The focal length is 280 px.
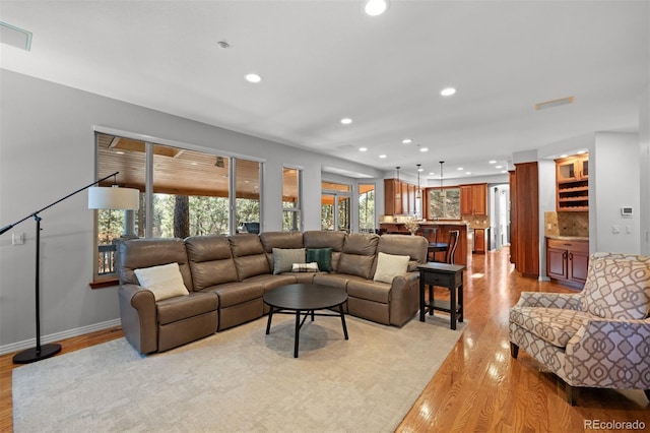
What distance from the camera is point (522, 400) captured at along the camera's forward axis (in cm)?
202

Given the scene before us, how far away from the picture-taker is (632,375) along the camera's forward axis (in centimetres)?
190

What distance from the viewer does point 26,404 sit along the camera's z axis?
2027 mm

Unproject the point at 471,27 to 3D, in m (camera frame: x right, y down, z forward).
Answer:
(1.12, -1.44, 2.13)

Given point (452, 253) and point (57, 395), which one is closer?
point (57, 395)

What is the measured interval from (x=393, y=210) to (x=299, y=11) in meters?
7.24

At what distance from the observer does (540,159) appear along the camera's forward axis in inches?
227

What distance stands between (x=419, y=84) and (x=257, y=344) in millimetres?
3287

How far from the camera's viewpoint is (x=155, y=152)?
3.96 metres

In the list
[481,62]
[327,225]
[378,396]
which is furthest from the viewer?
[327,225]

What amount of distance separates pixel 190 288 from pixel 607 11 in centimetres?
458

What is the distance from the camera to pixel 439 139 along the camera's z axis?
5.22m

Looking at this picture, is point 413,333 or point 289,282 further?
point 289,282

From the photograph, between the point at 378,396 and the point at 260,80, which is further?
the point at 260,80

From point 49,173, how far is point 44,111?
67 centimetres

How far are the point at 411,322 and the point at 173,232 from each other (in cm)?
357

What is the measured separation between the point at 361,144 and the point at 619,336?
4.60m

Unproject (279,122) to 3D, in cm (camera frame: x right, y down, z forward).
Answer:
(-70, -146, 433)

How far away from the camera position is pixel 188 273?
3.49 m

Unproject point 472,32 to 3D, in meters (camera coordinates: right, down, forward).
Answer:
(1.15, -1.44, 2.17)

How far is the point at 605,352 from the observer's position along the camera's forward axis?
6.25 ft

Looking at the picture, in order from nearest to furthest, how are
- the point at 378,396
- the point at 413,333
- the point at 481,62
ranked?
1. the point at 378,396
2. the point at 481,62
3. the point at 413,333

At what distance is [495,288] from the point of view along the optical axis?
5117mm
